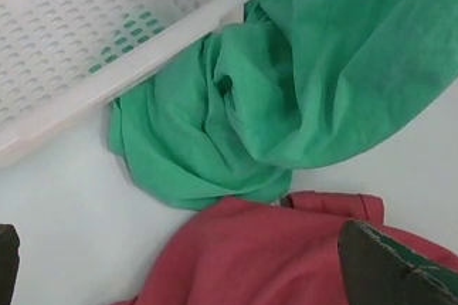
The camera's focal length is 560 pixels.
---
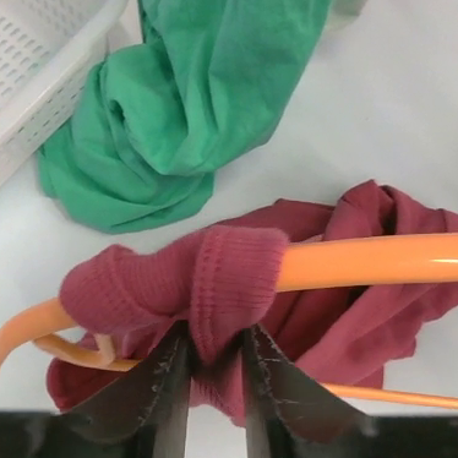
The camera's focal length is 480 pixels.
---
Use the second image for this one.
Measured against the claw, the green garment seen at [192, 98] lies left.
